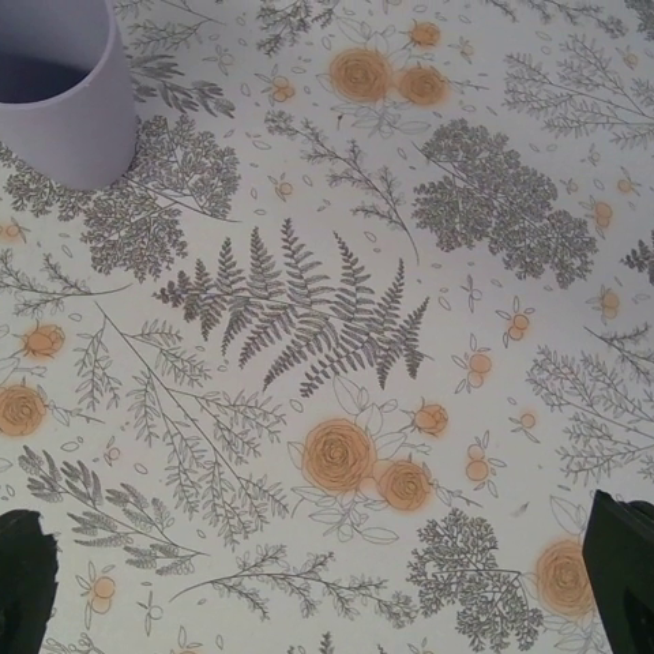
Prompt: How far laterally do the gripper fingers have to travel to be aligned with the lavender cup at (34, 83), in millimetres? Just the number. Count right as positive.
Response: -163

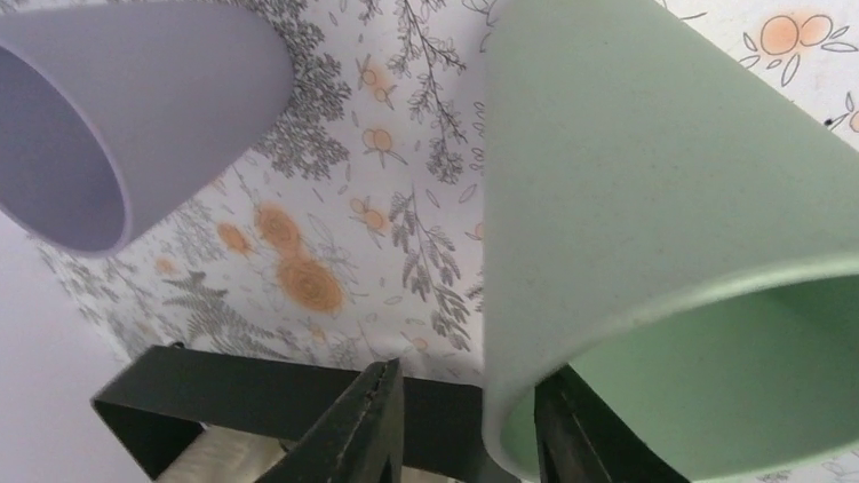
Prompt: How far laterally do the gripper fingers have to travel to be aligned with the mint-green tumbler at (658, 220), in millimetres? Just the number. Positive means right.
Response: 27

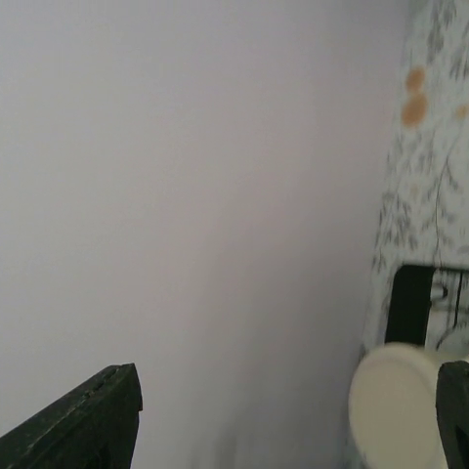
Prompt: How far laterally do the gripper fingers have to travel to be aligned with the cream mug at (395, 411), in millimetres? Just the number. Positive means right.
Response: 82

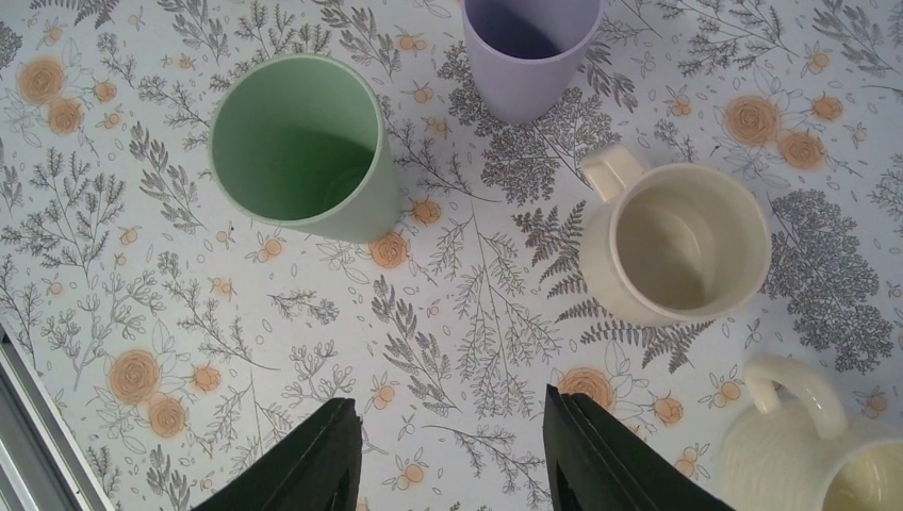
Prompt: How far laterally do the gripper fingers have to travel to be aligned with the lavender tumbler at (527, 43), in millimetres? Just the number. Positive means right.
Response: 44

